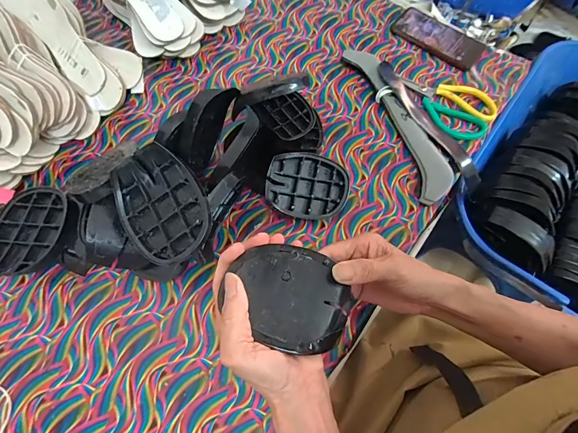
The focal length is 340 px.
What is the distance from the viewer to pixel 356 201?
48.5 centimetres

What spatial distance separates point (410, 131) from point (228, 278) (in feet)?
1.29

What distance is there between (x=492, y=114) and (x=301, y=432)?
56.3 centimetres

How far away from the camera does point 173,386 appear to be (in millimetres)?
377

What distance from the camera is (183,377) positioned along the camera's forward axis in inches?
14.97

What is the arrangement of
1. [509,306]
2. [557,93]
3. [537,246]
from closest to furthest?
[509,306]
[537,246]
[557,93]

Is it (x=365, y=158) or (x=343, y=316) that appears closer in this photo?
(x=343, y=316)

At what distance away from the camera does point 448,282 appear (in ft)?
1.09

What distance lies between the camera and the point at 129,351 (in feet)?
1.28

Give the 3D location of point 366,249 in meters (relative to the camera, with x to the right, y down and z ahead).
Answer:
(0.076, 0.033, 0.330)

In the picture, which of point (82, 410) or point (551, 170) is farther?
point (551, 170)

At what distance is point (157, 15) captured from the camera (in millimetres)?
553

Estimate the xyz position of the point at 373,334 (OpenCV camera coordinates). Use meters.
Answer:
(0.123, 0.174, 0.492)

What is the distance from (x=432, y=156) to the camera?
512 mm

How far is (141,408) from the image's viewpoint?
367 mm

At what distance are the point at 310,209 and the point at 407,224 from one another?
14.0 centimetres

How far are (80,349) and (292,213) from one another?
0.30 m

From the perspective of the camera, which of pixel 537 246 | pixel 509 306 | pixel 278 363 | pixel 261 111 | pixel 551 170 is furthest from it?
pixel 551 170

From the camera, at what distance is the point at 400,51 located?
62.2cm

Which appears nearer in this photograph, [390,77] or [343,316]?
[343,316]

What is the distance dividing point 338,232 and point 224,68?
356 millimetres

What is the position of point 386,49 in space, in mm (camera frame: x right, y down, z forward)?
(179, -309, 618)

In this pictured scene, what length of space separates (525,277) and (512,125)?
46.6cm
